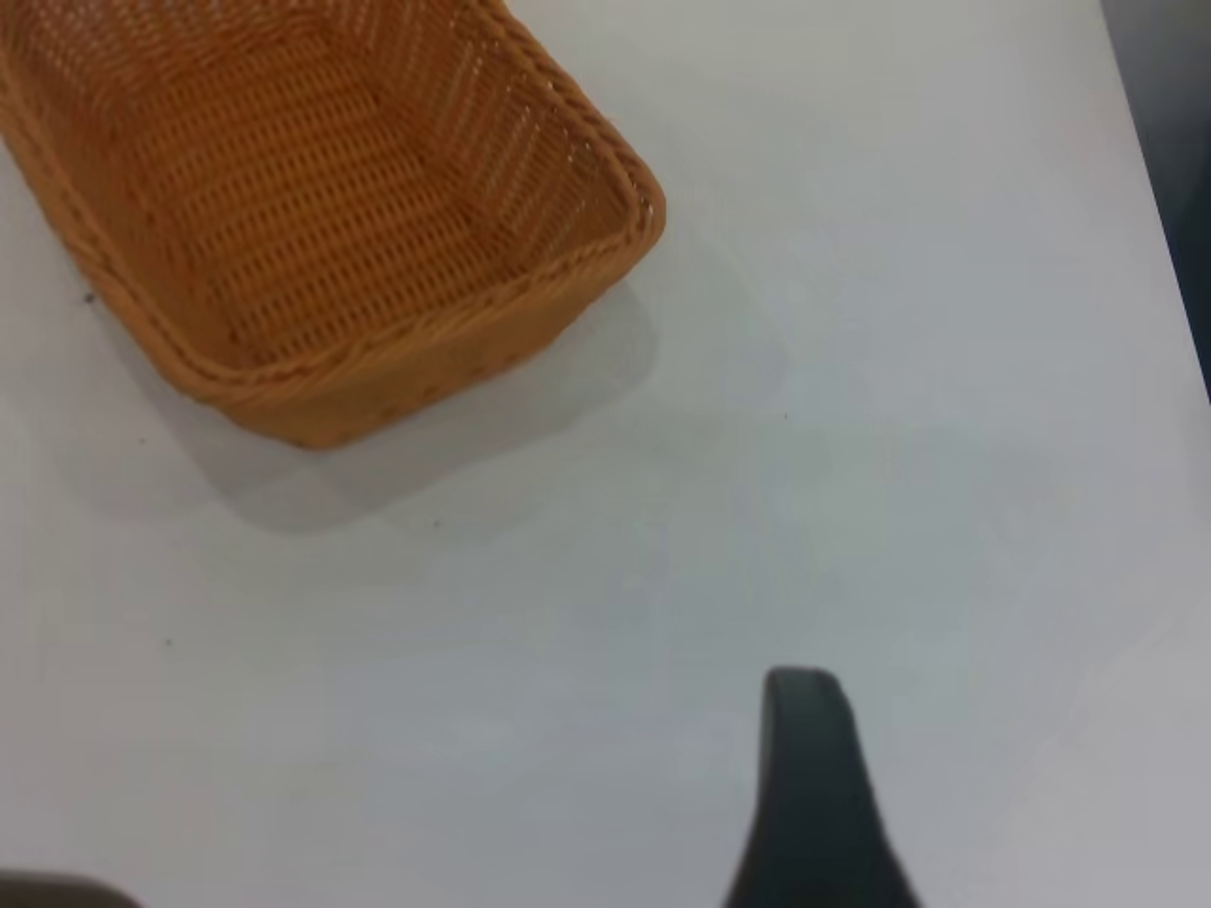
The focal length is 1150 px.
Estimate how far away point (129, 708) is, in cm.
42.8
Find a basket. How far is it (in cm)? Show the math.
Position in the image: (568, 303)
Opposite edges: (48, 225), (665, 225)
Span in the image = 665 − 48 = 617 px
True span ≈ 22.1 cm
Distance from the camera = focal length × true span ÷ span in the image = 1150 × 22.1 ÷ 617 = 41.2 cm
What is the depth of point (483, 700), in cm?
43.9
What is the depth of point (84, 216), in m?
0.41
